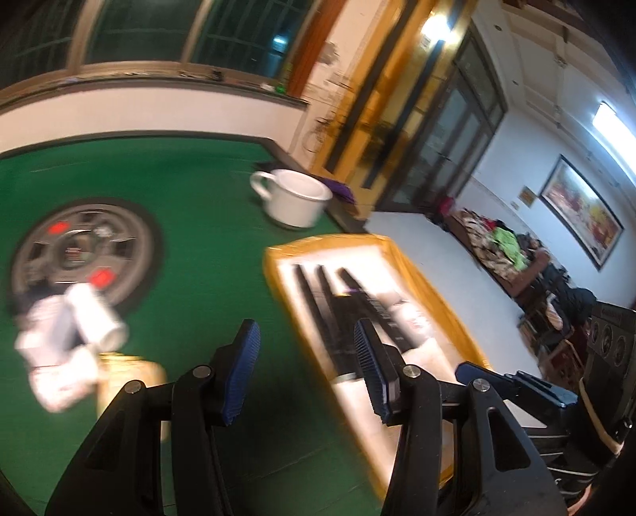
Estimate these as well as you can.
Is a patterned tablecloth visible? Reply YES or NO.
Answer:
NO.
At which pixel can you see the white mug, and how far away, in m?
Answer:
(292, 197), 0.316 m
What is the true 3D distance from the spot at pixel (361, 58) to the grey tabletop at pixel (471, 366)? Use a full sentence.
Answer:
I can't tell, because I don't see any grey tabletop.
